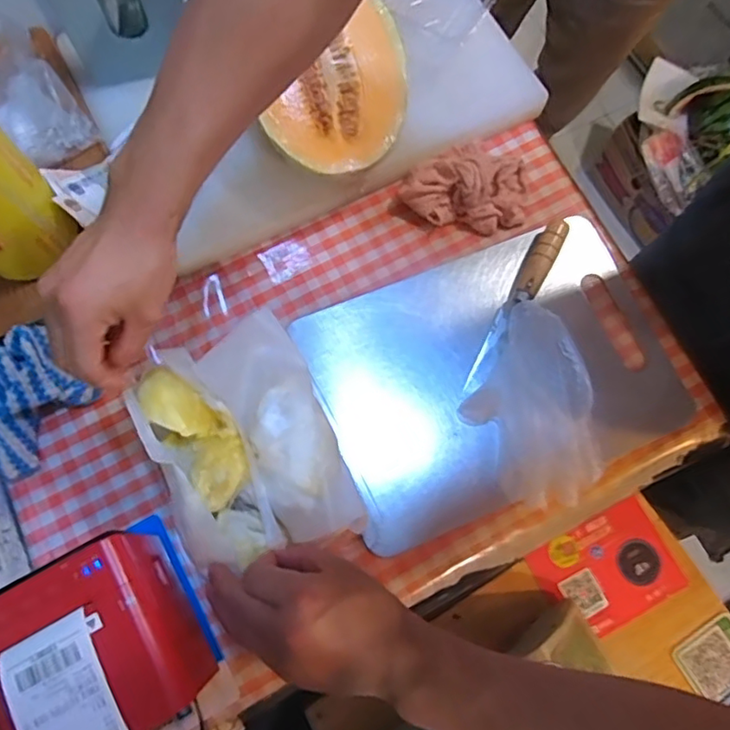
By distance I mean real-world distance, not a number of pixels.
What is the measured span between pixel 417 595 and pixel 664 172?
1.20m

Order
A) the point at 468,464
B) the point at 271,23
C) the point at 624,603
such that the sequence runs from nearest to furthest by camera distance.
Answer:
1. the point at 271,23
2. the point at 468,464
3. the point at 624,603

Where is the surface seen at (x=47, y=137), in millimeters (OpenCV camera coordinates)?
(-302, -216, 547)

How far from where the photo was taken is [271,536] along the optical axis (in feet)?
1.48

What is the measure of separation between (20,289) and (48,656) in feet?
1.06

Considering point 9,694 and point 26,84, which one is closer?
point 9,694

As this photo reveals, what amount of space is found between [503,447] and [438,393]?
0.08 m

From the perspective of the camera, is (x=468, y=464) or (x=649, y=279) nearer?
(x=468, y=464)

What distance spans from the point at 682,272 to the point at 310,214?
1.406 feet

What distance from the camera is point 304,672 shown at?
0.37 m

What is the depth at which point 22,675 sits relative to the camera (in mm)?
359

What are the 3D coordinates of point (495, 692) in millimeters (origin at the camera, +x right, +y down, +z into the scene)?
(76, 192, 338)

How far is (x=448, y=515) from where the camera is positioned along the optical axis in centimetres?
51.7

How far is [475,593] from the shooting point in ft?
2.21

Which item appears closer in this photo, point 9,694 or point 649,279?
point 9,694

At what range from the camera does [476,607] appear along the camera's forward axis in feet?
2.19

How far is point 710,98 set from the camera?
1.28 m

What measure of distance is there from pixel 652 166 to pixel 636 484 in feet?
3.44

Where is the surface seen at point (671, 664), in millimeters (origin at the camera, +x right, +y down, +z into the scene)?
(347, 339, 651)

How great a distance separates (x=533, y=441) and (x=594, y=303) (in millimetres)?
163

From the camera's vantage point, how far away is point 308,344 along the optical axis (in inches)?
22.06

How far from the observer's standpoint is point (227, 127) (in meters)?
0.37

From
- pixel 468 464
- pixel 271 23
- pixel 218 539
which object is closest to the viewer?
pixel 271 23
